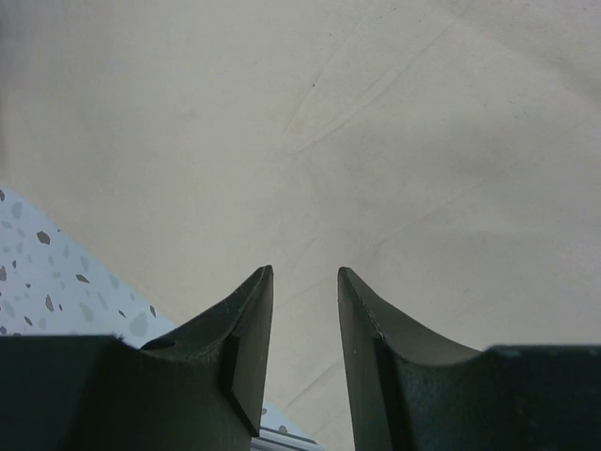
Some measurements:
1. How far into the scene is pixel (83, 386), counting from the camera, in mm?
In camera coordinates, pixel (83, 386) has a depth of 31 mm.
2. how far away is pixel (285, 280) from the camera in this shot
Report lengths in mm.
Pixel (285, 280) sits 274 mm from the camera.
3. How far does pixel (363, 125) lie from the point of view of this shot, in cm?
In camera coordinates, pixel (363, 125) has a depth of 22 cm.
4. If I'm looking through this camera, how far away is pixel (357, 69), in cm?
Measured from the camera, pixel (357, 69) is 21 cm away.
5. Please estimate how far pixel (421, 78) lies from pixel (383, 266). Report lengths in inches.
Pixel (421, 78) and pixel (383, 266) are 5 in apart.
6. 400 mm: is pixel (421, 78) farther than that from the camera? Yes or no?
no
